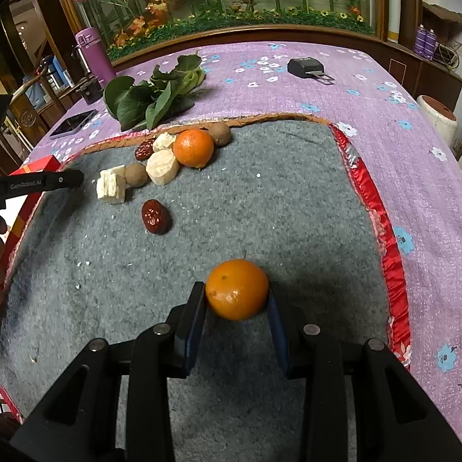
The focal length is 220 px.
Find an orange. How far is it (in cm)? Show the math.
Location: (236, 286)
Endpoints: (205, 289), (268, 289)
Size in the image = 268 - 205 = 63 px
Actual size ~ 3.2 cm
Distance = focal length * actual size / size in the image = 220 * 3.2 / 63 = 11.2 cm
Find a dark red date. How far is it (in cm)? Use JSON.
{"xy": [155, 215], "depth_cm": 14.8}
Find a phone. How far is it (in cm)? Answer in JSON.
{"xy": [72, 124], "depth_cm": 34.3}
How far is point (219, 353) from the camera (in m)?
0.112
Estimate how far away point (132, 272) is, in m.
0.146
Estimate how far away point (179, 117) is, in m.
0.237
